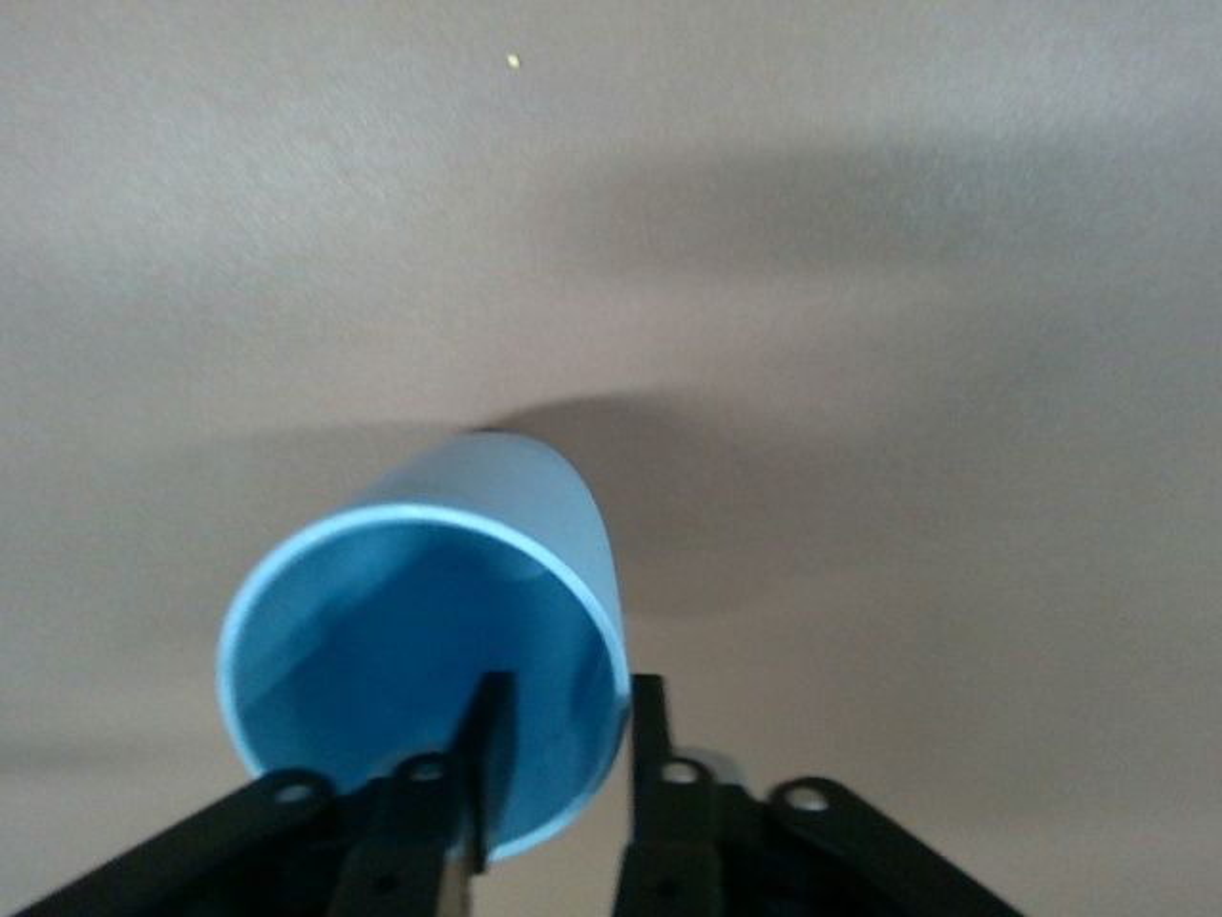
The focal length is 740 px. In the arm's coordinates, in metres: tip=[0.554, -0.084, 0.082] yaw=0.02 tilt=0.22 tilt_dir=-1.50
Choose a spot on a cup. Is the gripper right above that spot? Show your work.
Cup: at (430, 623)
Where the gripper would land: (570, 746)
Gap right in the image ≈ -0.042 m
Gap up in the image ≈ 0.005 m
Image right, in the arm's axes = (cos(yaw), sin(yaw)) = (cos(0.02), sin(0.02)) = (1.000, 0.020)
Image up, in the arm's axes = (-sin(yaw), cos(yaw)) = (-0.020, 1.000)
Move = gap right × image right + gap up × image up = -0.042 × (1.000, 0.020) + 0.005 × (-0.020, 1.000) = (-0.042, 0.004) m
Target = tip + move = (0.554, -0.084) + (-0.042, 0.004) = (0.512, -0.080) m
Length of the move = √((-0.042)² + 0.004²) = 0.042 m
Lined up (within 0.02 m)? 0.042 ≥ 0.02, so no
